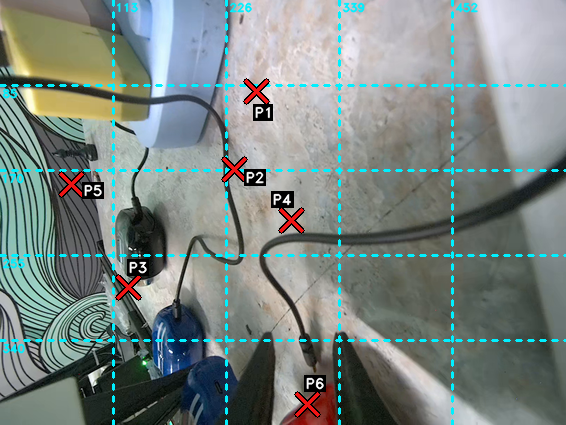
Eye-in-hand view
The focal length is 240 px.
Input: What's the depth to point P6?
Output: Roughly 106 millimetres.
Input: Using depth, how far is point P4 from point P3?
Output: Roughly 398 millimetres.
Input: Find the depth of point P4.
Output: Roughly 115 millimetres.
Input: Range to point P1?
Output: Roughly 113 millimetres.
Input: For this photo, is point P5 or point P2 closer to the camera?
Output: Point P2.
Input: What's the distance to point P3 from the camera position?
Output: Roughly 404 millimetres.
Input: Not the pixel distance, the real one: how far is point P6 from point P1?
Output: Roughly 135 millimetres.
